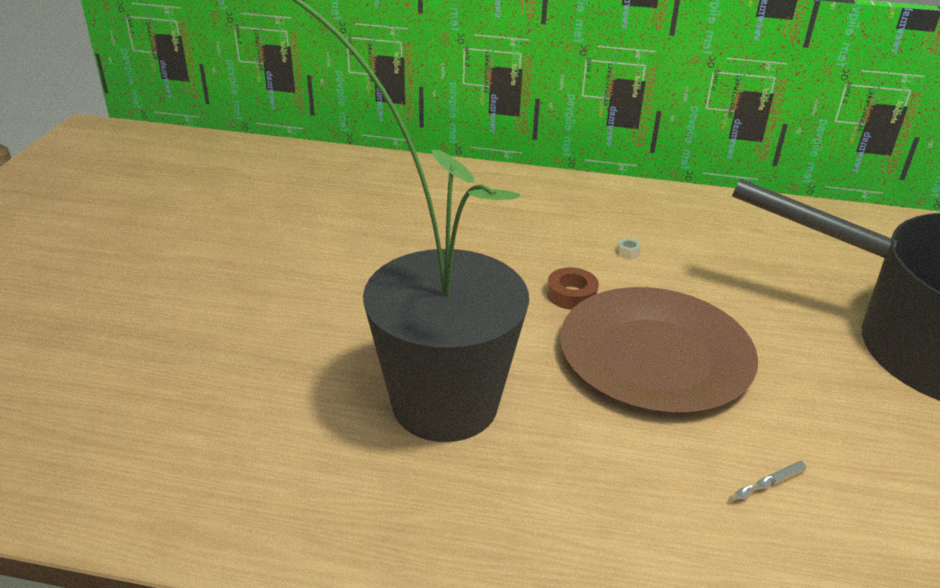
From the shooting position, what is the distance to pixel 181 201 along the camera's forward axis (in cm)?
114.2

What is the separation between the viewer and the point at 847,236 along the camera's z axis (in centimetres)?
89.8

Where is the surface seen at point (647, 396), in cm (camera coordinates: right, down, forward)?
(17.5, 10.1, 83.9)

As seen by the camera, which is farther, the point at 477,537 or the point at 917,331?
the point at 917,331

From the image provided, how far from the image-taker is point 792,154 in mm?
1273

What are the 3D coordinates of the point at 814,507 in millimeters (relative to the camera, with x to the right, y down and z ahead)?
(301, 187, 745)

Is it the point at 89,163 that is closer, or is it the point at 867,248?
the point at 867,248

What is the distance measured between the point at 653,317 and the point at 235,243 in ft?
1.70

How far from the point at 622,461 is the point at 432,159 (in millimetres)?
623

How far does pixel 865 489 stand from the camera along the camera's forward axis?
76.4cm

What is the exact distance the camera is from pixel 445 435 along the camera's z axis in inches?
31.10

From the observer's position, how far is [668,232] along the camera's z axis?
111.0 cm

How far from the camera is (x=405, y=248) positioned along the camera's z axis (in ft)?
3.49

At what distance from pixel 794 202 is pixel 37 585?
1.40m

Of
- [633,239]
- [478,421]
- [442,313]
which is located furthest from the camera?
[633,239]

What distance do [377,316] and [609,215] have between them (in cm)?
50.3

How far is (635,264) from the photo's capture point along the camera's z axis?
1.05 meters
